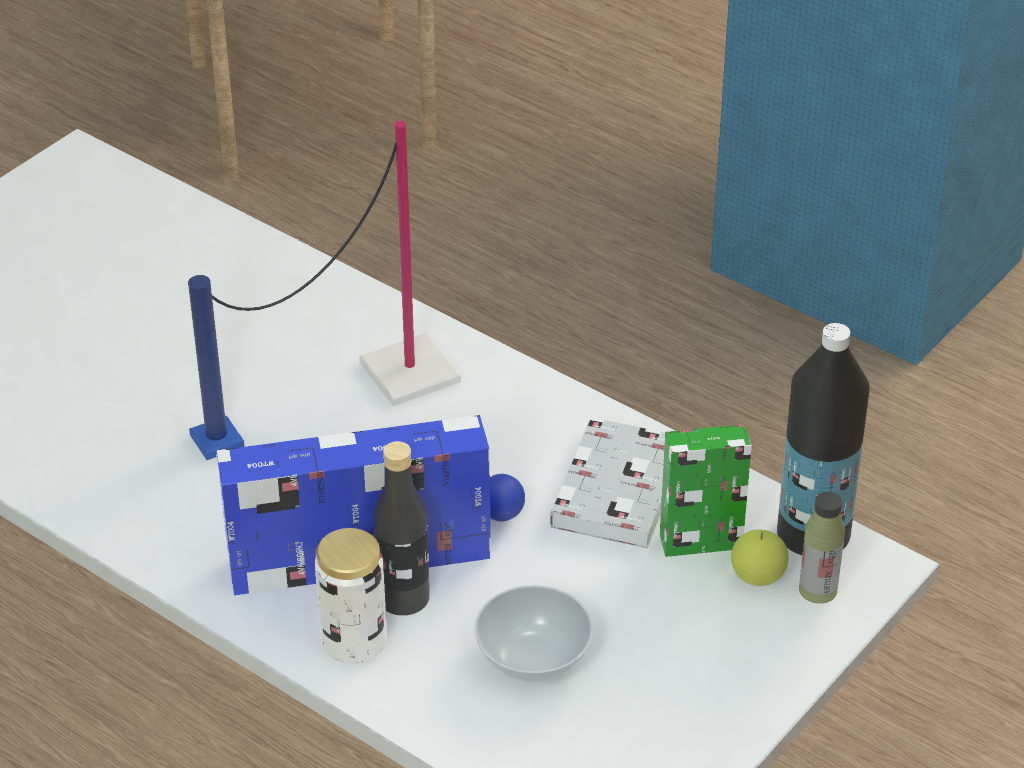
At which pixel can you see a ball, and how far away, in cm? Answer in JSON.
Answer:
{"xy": [505, 497], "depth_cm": 283.8}

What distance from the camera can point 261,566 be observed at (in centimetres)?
276.2

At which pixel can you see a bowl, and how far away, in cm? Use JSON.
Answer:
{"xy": [533, 632], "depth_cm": 273.4}

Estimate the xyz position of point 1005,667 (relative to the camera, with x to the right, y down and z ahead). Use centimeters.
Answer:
(73.1, 42.0, 355.9)

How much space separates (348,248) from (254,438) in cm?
136.4

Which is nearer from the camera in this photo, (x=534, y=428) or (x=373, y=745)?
(x=373, y=745)

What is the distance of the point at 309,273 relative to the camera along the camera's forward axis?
3232mm

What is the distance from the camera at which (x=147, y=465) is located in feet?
9.680

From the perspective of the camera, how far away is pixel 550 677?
8.683ft

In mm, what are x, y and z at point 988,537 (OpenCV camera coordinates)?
(746, 240, 3763)

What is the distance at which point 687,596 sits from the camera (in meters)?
2.783

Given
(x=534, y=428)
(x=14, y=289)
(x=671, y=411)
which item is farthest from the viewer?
(x=671, y=411)

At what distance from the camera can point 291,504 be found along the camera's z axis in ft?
8.883

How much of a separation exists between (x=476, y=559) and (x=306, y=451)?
25.8 centimetres

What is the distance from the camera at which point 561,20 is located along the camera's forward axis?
4.874 meters

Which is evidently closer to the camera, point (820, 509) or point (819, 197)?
point (820, 509)

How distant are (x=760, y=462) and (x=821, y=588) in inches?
44.92

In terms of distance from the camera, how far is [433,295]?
4.214 meters

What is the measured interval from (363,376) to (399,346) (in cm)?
6.3
